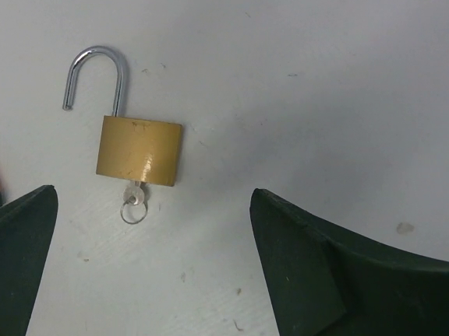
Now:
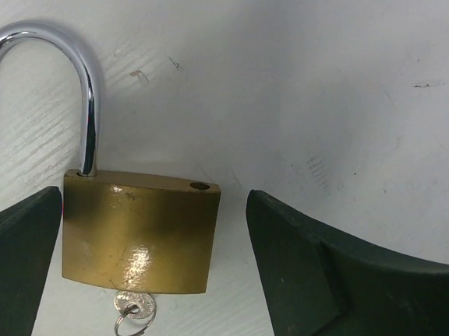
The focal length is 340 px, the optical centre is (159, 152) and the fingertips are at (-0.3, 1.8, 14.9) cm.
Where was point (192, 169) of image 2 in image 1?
[171, 119]
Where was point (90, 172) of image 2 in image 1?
[116, 114]
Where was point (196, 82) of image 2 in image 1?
[173, 74]
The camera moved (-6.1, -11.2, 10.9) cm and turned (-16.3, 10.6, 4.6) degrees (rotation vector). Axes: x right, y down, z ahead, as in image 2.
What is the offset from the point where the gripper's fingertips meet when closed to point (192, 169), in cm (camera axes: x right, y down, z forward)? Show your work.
In image 1: (171, 119)
Lens distortion: small
With the camera's turn undone = (171, 119) rotated by (16.3, -10.6, -4.6) degrees = (99, 16)
Shift in y = 16 - 169 = -153 px
Pixels from centre = 16 - 152 = -136 px
Depth = (focal length * move down - pixels from centre * move ahead) / shift = (340 * (-11.2) - (-136) * 10.9) / (-153) = (-3808 - (-1482.4)) / (-153) = -2325.6 / (-153) = 15.2 cm
Right of the camera = (x - centre x) * depth / focal length = (192 - 159) * 15.2 / 340 = 1.5 cm
Down from the camera = (y - centre y) * depth / focal length = (169 - 152) * 15.2 / 340 = 0.8 cm
From the fingertips = (right, down, depth) - fingertips = (1.5, 0.8, 15.2) - (-0.3, 1.8, 14.9) = (1.8, -1.0, 0.3) cm
Would closing now pinch that exact spot? maybe
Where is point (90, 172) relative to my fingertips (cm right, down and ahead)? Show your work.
In image 1: (116, 114)
Lens distortion: small
With the camera's turn undone = (116, 114) rotated by (16.3, -10.6, -4.6) degrees = (36, 12)
Shift in y = 12 - 172 = -160 px
Pixels from centre = 12 - 152 = -140 px
Depth = (focal length * move down - pixels from centre * move ahead) / shift = (340 * (-11.2) - (-140) * 10.9) / (-160) = (-3808 - (-1526)) / (-160) = -2282 / (-160) = 14.3 cm
Right of the camera = (x - centre x) * depth / focal length = (90 - 159) * 14.3 / 340 = -2.9 cm
Down from the camera = (y - centre y) * depth / focal length = (172 - 152) * 14.3 / 340 = 0.8 cm
From the fingertips = (right, down, depth) - fingertips = (-2.9, 0.8, 14.3) - (-0.3, 1.8, 14.9) = (-2.6, -1.0, -0.6) cm
Would closing now pinch that exact spot? maybe
